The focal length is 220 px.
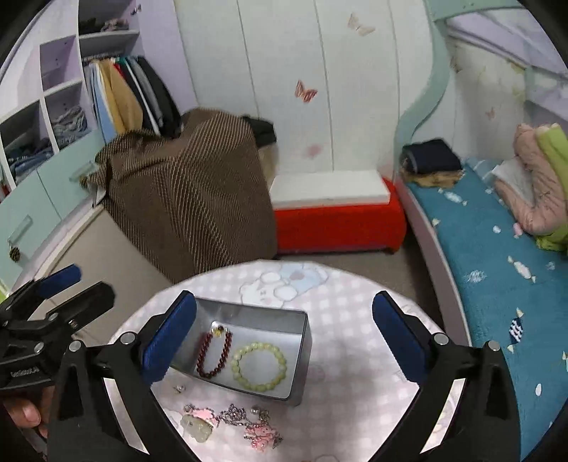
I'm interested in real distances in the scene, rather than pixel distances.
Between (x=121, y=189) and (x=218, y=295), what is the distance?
61.8cm

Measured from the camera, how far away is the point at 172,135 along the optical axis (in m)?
1.008

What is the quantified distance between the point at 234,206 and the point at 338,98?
797 millimetres

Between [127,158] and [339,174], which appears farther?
[339,174]

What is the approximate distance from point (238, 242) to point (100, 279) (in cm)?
58.5

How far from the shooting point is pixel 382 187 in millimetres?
1042

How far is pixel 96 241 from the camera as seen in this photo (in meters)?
0.610

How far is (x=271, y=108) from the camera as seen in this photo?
42.42 inches

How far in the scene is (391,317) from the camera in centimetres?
8.6

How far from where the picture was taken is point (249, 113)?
3.617 feet

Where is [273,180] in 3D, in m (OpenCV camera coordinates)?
(-0.063, -0.305, 1.295)

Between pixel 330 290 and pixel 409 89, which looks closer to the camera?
pixel 330 290

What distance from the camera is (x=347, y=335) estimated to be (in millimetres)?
242

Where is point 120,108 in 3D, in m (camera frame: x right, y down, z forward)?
(-0.733, -0.553, 0.661)

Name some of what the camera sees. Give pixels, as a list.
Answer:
- pale green bead bracelet (259, 366)
- dark red bead bracelet (213, 355)

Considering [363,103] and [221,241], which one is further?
[363,103]

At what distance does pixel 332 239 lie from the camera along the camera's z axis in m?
1.148

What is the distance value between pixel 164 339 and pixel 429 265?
93.9 centimetres
